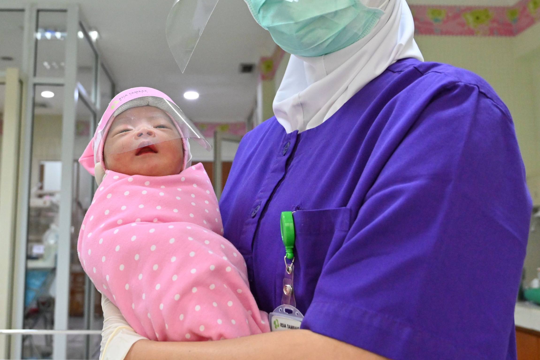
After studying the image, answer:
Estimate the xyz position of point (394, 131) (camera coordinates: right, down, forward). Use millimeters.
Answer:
(128, -52, 634)

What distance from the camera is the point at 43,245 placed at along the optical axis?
421 cm

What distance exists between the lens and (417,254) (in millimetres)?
562

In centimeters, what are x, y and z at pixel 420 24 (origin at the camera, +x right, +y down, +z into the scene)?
(105, -110, 424)

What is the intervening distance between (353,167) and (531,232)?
3653mm

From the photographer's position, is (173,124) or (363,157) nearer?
(363,157)

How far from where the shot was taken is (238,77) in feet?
7.46

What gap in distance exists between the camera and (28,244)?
13.7ft

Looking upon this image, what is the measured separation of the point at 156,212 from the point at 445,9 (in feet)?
12.8

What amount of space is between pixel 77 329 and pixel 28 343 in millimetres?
359

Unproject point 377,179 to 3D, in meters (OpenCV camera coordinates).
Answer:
(0.11, 0.00, 0.63)

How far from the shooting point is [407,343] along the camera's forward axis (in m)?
0.56

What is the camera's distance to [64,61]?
4.29 metres

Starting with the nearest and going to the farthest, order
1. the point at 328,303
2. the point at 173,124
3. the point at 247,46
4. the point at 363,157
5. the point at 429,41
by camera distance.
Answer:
1. the point at 328,303
2. the point at 363,157
3. the point at 173,124
4. the point at 247,46
5. the point at 429,41

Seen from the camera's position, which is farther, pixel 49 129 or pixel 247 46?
pixel 49 129

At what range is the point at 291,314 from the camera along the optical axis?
712 mm

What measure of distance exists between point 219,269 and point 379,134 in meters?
0.25

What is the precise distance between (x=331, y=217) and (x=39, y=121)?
3.99 meters

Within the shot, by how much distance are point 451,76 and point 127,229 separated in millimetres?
440

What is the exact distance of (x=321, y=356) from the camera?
1.84 ft

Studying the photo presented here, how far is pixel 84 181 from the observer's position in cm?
420

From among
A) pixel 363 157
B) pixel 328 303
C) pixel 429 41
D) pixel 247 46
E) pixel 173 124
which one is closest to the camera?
pixel 328 303
